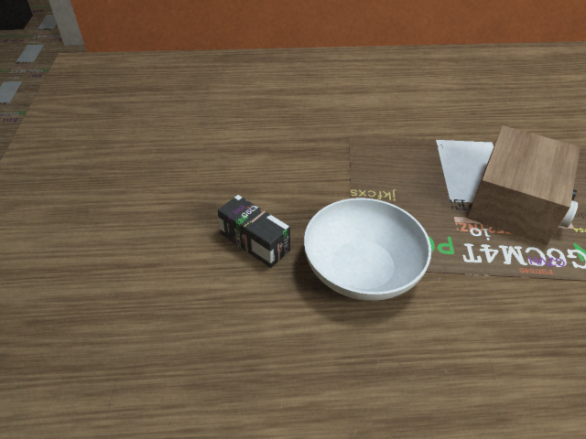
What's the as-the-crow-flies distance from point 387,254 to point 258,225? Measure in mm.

127 millimetres

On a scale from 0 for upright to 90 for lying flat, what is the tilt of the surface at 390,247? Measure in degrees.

62 deg

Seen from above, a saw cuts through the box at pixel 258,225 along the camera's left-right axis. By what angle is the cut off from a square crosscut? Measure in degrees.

51 deg

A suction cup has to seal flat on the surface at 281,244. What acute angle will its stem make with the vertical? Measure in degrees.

90 deg

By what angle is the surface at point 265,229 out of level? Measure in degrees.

0 deg

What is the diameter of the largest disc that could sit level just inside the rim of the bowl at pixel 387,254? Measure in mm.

108 millimetres

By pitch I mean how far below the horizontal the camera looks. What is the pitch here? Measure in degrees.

47 deg

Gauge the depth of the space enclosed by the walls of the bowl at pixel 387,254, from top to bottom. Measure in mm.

31 millimetres

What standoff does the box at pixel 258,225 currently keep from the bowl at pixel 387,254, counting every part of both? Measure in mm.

15 millimetres

